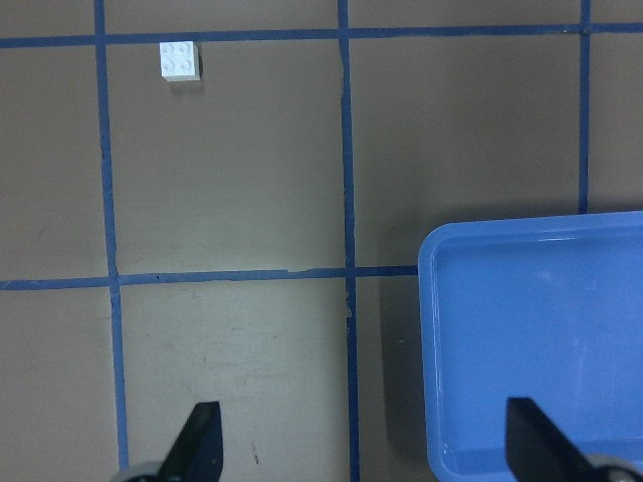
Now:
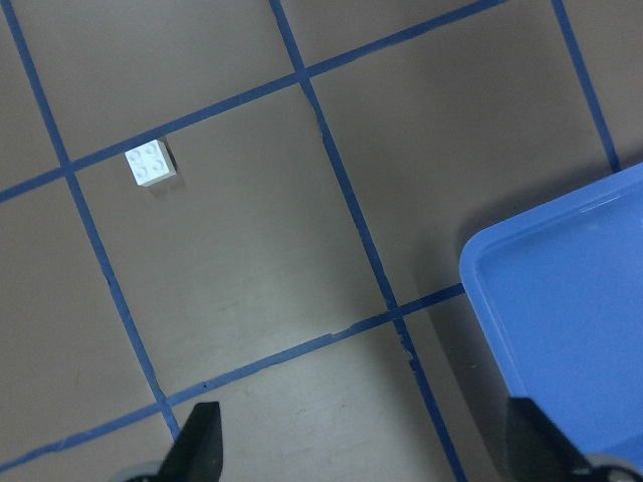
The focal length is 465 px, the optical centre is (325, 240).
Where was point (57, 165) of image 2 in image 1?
[91, 32]
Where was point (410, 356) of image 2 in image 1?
[349, 314]
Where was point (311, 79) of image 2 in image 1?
[350, 40]
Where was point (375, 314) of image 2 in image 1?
[332, 267]
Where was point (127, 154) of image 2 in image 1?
[161, 44]
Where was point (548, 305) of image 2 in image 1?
[482, 311]
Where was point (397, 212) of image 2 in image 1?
[383, 184]
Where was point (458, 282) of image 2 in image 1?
[414, 264]
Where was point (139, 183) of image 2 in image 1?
[163, 74]
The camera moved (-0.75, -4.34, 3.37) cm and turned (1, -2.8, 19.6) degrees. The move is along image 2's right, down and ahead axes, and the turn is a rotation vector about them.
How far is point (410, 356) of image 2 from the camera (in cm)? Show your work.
Match in image 1: (349, 314)
Lens distortion: small
With the camera's turn undone = (349, 314) rotated by (-1, 2.8, -19.6) degrees = (397, 306)
Parallax in y = 306 - 356 = -50 px
Pixels from centre = 306 - 240 = 66 px
Depth = (focal length × move down - pixels from centre × move ahead) / parallax = (465 × (-4.34) - 66 × 3.37) / (-50) = (-2018.1 - 222.42) / (-50) = -2240.52 / (-50) = 44.8 cm
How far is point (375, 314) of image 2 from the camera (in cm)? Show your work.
Match in image 1: (332, 267)
Lens distortion: small
With the camera's turn undone = (332, 267) rotated by (-1, 2.8, -19.6) degrees = (364, 267)
Parallax in y = 267 - 314 = -47 px
Pixels from centre = 267 - 240 = 27 px
Depth = (focal length × move down - pixels from centre × move ahead) / parallax = (465 × (-4.34) - 27 × 3.37) / (-47) = (-2018.1 - 90.99) / (-47) = -2109.09 / (-47) = 44.9 cm
